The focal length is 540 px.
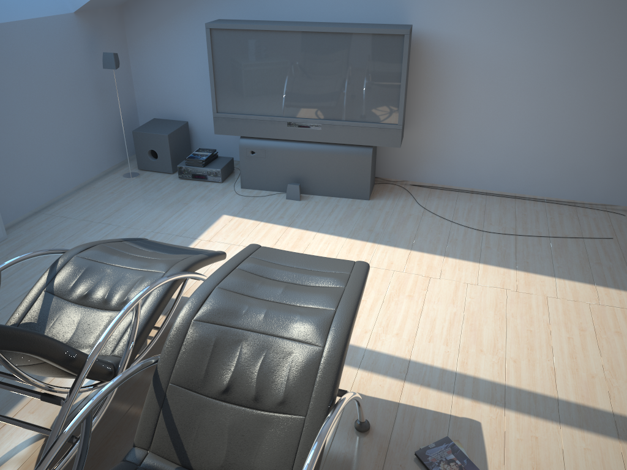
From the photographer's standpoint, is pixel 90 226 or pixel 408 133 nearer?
pixel 90 226

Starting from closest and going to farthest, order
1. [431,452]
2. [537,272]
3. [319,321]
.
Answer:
[319,321] → [431,452] → [537,272]

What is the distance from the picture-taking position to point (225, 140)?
5.59m

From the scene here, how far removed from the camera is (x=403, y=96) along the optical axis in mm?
4421

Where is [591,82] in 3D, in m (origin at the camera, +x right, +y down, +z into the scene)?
(2.21, -1.21, 4.32)

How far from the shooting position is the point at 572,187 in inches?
186

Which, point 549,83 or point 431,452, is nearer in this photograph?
point 431,452

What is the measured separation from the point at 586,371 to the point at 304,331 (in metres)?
1.73

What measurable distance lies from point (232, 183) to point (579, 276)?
309 cm

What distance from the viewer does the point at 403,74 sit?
434 centimetres

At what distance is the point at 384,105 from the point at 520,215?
148 centimetres

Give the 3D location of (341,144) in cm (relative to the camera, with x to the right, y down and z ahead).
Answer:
(24, -80, 475)

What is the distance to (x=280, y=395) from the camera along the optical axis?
6.47ft

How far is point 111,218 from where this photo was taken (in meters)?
4.54

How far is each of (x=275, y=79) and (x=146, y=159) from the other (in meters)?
1.67

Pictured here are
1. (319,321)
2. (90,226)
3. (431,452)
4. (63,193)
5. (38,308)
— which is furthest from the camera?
(63,193)

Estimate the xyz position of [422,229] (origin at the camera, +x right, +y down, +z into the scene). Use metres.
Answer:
(0.88, -0.05, 4.37)

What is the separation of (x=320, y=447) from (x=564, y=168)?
3908 millimetres

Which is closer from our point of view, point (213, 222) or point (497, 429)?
point (497, 429)

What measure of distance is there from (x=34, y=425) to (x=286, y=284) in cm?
115

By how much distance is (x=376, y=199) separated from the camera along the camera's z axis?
4875 millimetres

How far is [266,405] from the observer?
1987mm

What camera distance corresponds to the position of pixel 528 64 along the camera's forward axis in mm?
4403
